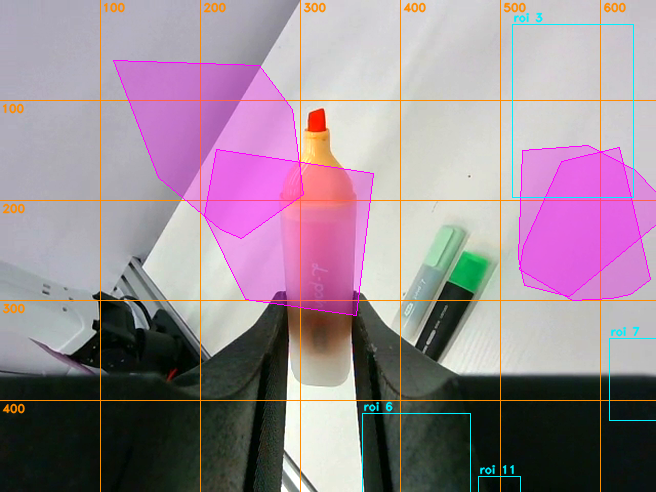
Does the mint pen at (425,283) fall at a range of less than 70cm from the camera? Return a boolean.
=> true
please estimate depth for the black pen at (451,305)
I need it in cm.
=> 35cm.
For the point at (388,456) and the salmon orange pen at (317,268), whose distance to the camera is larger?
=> I think the salmon orange pen at (317,268).
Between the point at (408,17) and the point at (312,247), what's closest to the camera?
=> The point at (312,247), it seems.
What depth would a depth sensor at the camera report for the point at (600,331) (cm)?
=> Roughly 29cm.
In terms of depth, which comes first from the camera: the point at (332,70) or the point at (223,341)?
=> Looks like the point at (223,341).
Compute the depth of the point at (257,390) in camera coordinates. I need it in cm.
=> Roughly 7cm from the viewpoint.
